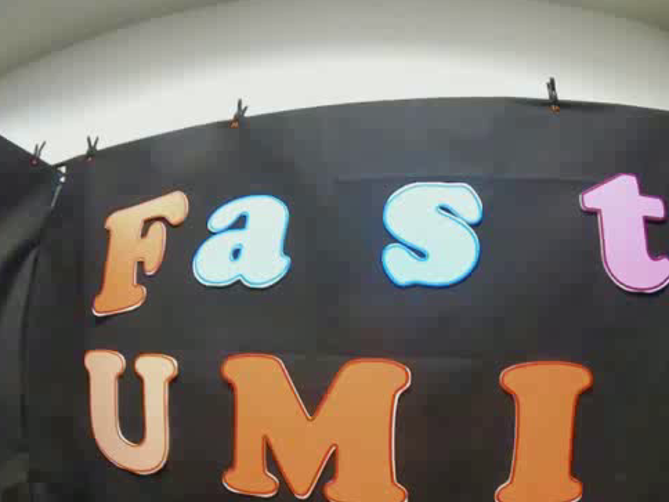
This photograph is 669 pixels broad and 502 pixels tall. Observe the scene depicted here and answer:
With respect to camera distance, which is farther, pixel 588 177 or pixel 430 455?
pixel 588 177

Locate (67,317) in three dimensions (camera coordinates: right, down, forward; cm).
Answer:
(-66.4, 14.4, 96.3)

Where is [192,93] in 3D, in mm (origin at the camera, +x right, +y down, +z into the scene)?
(-476, -603, 1355)

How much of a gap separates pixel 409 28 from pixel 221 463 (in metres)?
1.435

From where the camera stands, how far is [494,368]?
0.657m

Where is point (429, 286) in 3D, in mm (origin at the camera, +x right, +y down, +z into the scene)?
(160, 69, 756)

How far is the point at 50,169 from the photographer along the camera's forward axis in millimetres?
1256

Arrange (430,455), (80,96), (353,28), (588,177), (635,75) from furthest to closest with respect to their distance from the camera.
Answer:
(80,96) → (353,28) → (635,75) → (588,177) → (430,455)

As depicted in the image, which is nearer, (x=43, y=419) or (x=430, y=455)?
(x=430, y=455)

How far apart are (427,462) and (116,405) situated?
642mm

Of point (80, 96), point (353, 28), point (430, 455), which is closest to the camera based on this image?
point (430, 455)

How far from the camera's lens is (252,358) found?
769mm

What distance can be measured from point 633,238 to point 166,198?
1013 mm

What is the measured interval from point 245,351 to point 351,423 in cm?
24.7

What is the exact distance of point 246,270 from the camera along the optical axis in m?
0.874

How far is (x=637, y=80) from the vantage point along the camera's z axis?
1.022 meters

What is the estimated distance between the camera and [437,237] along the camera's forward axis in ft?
2.631

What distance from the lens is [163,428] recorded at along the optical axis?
30.13 inches

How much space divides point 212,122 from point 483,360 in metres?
0.945

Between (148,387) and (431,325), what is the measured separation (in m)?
0.565

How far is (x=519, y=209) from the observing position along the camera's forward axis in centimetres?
79.2

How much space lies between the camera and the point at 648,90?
3.270ft

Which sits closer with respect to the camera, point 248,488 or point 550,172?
point 248,488
